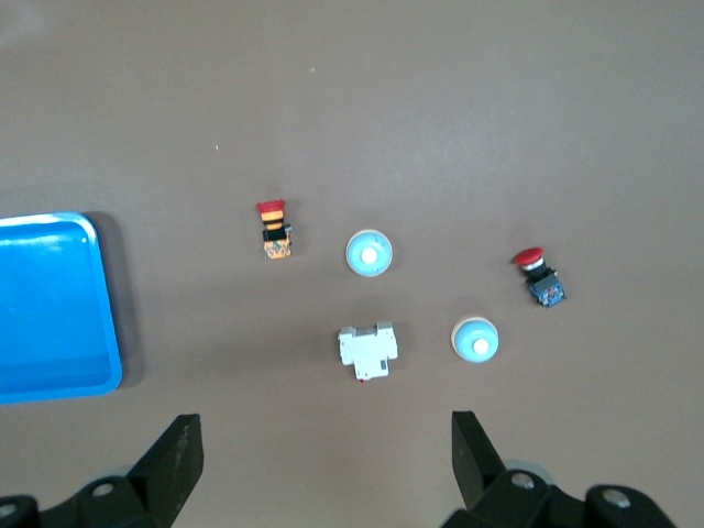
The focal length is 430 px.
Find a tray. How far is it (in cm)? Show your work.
Position in the image: (59, 352)
Endpoints: (46, 213), (62, 397)
Size in the image = sqrt((62 - 46)**2 + (397 - 213)**2) = 185 px
Physical size ~ 26.4 cm
Distance from the camera = focal length * physical size / size in the image = 430 * 26.4 / 185 = 61.4 cm
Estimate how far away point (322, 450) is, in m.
0.641
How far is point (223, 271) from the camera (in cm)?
60.7
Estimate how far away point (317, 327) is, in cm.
61.5
